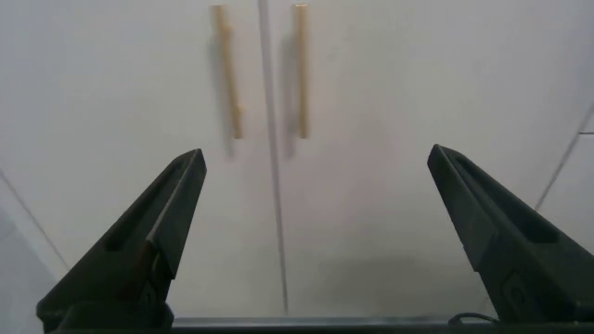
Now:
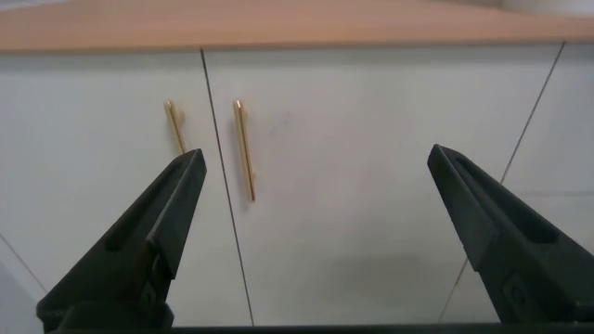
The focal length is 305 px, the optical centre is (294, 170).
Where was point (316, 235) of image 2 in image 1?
[362, 227]
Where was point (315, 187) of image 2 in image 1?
[366, 179]
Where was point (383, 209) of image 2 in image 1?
[431, 200]
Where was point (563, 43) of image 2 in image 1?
out of view
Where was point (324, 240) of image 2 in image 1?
[368, 233]
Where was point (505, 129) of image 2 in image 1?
[560, 119]
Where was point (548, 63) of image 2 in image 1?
out of view
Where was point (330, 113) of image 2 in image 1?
[391, 103]
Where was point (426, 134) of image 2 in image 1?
[482, 124]
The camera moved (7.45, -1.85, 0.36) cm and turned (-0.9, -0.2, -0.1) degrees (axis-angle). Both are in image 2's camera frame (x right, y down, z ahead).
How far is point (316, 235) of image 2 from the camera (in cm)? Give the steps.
In image 1: (362, 227)
Lens distortion: small
Corrected for the turn = (362, 227) rotated by (0.9, 0.2, 0.1) degrees = (363, 222)
Disparity in x = 363 - 316 = 47 px
Pixels from centre = 363 - 294 = 69 px
Depth = (focal length * move right - pixels from centre * move ahead) / disparity = (305 * 7.45 - 69 * 0.36) / 47 = (2272.25 - 24.84) / 47 = 2247.41 / 47 = 47.8 cm
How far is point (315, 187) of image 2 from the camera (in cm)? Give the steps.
In image 1: (366, 179)
Lens distortion: small
Corrected for the turn = (366, 179) rotated by (0.9, 0.2, 0.1) degrees = (367, 174)
Disparity in x = 367 - 315 = 52 px
Pixels from centre = 367 - 294 = 73 px
Depth = (focal length * move right - pixels from centre * move ahead) / disparity = (305 * 7.45 - 73 * 0.36) / 52 = (2272.25 - 26.28) / 52 = 2245.97 / 52 = 43.2 cm
